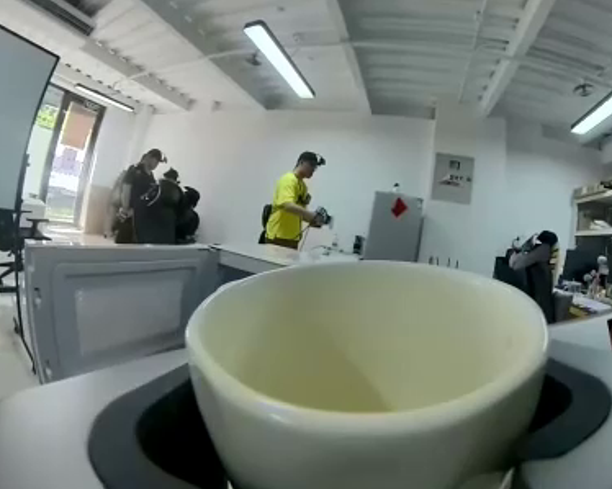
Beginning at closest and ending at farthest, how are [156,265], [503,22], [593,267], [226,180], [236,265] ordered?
1. [156,265]
2. [236,265]
3. [503,22]
4. [593,267]
5. [226,180]

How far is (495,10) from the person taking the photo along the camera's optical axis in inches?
39.62

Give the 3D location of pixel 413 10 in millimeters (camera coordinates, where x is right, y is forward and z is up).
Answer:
(753, 1343, 1895)

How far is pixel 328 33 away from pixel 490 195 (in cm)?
253.6

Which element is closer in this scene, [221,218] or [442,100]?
[442,100]

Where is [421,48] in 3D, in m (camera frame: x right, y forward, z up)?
(0.935, 1.613, 1.751)

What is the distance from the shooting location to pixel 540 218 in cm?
215.5

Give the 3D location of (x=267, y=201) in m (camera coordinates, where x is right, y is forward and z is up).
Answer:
(-0.555, 3.536, 0.595)

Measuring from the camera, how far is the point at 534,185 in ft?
7.14

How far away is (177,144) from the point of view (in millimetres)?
4202

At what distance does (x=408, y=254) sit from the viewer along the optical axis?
2347 mm

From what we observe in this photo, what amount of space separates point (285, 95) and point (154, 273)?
3.75 meters

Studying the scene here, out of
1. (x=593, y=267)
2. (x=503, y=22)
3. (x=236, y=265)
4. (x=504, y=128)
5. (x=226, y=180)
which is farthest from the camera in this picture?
(x=226, y=180)

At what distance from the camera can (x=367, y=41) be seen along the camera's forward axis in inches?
65.36

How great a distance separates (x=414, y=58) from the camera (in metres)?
1.94

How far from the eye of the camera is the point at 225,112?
3895 millimetres

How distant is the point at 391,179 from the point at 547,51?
2232 millimetres

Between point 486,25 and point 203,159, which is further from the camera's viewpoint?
point 203,159

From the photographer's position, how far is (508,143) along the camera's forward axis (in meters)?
2.29

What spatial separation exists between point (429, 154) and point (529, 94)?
1461mm

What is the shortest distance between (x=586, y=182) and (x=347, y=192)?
3.38 metres

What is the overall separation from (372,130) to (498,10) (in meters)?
2.11

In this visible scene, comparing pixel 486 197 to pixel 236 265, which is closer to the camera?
pixel 236 265
